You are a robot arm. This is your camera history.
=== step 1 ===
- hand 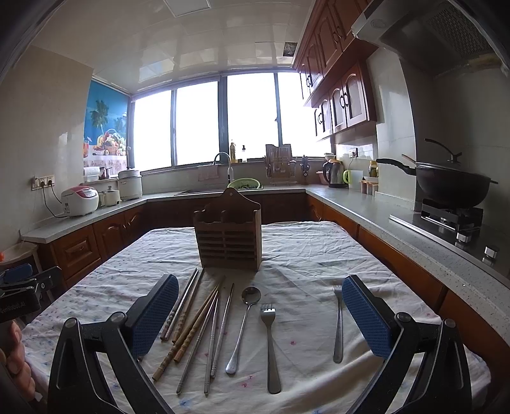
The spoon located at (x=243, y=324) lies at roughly 26.8 centimeters from the camera.
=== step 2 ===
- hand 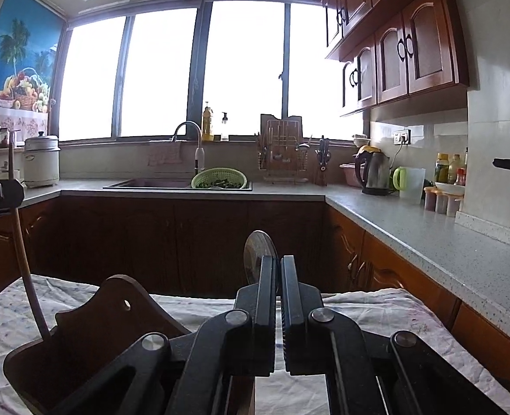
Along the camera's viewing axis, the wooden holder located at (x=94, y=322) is 13.3 centimeters out.
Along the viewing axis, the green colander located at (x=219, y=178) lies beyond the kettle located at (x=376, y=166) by 26.5 centimeters.
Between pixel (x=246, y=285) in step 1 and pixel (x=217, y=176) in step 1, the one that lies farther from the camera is pixel (x=217, y=176) in step 1.
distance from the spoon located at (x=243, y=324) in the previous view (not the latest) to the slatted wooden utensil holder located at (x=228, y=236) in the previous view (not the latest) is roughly 20.8 centimeters
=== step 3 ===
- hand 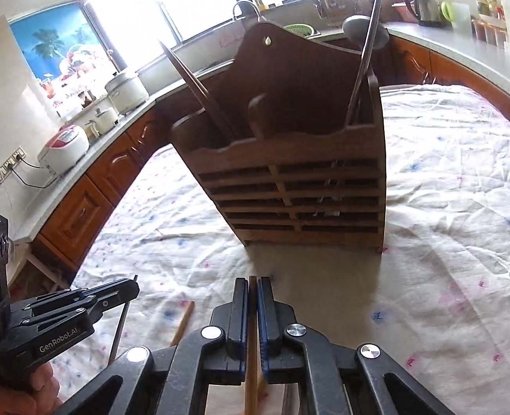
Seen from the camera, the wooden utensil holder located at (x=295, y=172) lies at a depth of 16.7 centimeters.
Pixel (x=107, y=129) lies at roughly 126.0 centimeters from the camera.
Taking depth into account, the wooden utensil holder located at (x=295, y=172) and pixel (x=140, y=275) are 23.8 centimeters apart.
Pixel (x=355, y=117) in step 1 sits 102.9 centimeters from the camera.
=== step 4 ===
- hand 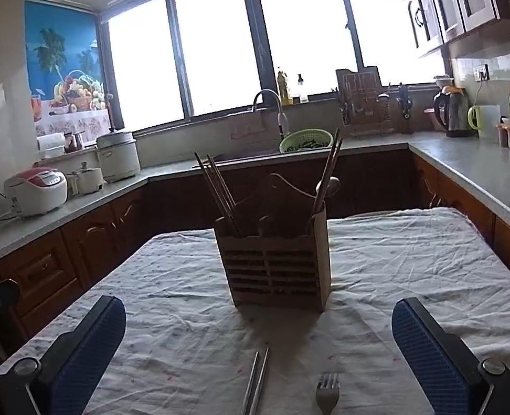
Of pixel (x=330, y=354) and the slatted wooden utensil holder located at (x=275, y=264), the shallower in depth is pixel (x=330, y=354).
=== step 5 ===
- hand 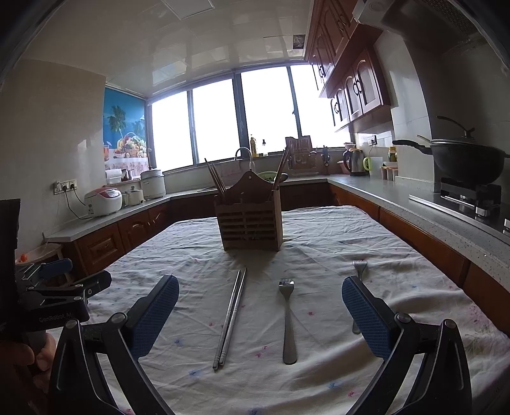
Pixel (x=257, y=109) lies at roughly 212.5 centimeters from the camera.
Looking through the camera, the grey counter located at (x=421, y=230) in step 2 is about 65.8 centimeters away.
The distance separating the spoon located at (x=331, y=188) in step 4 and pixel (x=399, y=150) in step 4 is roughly 113.7 centimeters.
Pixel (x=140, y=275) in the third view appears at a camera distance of 28.0 centimeters.
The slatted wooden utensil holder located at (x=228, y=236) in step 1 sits 42.9 centimeters from the camera.
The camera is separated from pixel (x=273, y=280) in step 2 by 10.4 centimeters.
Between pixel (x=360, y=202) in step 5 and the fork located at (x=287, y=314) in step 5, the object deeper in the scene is pixel (x=360, y=202) in step 5.
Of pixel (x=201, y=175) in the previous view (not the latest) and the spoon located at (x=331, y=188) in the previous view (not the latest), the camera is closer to the spoon located at (x=331, y=188) in the previous view (not the latest).
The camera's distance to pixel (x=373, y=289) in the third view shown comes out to 16.7 centimeters.
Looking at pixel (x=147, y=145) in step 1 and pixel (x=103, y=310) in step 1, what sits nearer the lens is pixel (x=103, y=310) in step 1.
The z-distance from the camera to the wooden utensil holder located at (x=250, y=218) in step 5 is 44.7 centimeters.
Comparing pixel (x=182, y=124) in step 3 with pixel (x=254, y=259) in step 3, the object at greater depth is pixel (x=254, y=259) in step 3.
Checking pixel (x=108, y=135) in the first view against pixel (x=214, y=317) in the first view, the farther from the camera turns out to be pixel (x=108, y=135) in the first view.
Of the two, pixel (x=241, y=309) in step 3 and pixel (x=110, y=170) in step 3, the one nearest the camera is pixel (x=241, y=309) in step 3.
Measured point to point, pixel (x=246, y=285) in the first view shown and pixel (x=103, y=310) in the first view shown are 30.3 centimeters apart.
